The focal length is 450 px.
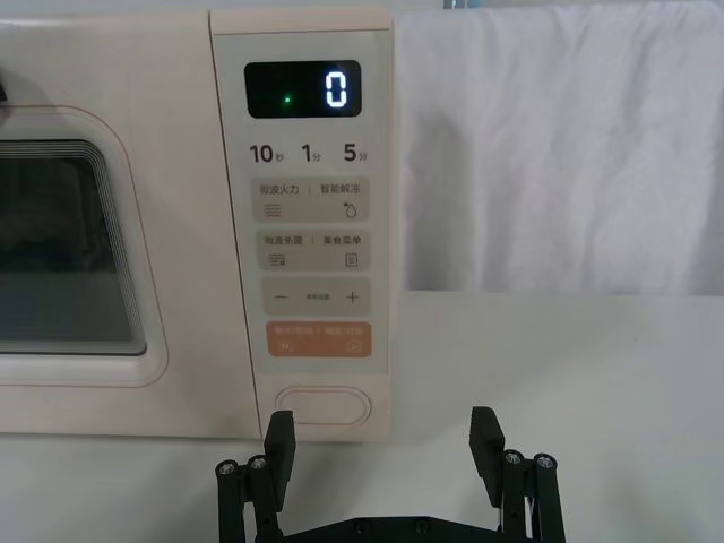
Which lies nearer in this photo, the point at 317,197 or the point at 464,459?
the point at 317,197

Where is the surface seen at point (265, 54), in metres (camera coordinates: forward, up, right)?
(0.194, 0.096, -0.042)

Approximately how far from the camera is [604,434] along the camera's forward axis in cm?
30.1

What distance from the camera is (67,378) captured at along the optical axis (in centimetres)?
26.9

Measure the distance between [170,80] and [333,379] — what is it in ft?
0.573

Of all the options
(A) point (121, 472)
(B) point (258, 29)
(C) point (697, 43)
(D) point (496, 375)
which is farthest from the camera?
(C) point (697, 43)

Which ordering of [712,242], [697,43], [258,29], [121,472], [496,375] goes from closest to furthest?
[258,29] < [121,472] < [496,375] < [697,43] < [712,242]

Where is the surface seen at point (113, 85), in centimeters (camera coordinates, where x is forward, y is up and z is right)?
(20.3, 8.7, -11.4)

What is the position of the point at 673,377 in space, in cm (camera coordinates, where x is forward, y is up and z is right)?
(36.1, -8.4, 25.6)

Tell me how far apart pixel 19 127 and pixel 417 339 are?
325mm

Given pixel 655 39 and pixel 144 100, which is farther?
pixel 655 39

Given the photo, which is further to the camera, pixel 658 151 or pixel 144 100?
pixel 658 151

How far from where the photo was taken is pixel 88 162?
21.9cm

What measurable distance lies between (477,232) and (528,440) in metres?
0.322

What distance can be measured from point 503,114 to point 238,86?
40.0 cm

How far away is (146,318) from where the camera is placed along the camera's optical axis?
0.824 ft

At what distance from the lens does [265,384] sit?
26.2 centimetres

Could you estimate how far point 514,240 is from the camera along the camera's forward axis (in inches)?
22.49

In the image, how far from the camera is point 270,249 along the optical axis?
0.229m

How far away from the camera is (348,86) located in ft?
0.648

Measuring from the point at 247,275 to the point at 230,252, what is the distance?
0.015 m

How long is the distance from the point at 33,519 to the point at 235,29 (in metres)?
0.277

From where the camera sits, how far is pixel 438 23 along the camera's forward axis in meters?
0.487
